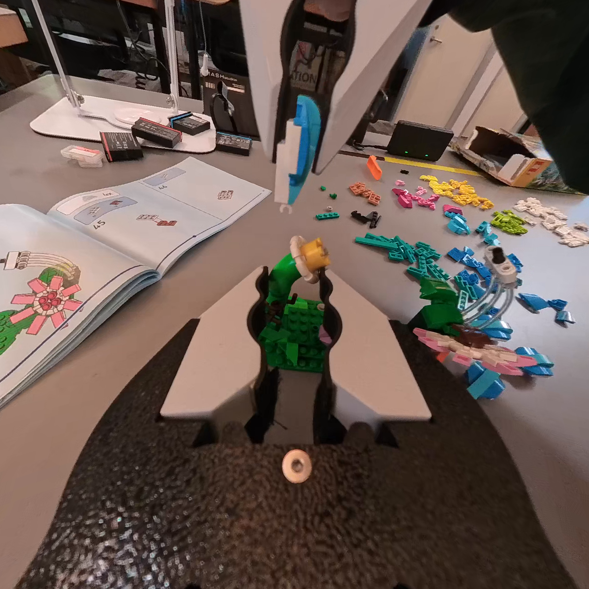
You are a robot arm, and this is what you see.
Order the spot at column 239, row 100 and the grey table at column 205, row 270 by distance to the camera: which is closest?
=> grey table at column 205, row 270
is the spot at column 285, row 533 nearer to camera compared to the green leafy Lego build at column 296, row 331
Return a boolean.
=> true
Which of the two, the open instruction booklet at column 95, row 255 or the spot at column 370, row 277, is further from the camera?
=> spot at column 370, row 277
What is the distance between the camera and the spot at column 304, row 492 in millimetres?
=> 46
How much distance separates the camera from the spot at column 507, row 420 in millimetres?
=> 180
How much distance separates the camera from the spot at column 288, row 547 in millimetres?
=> 40
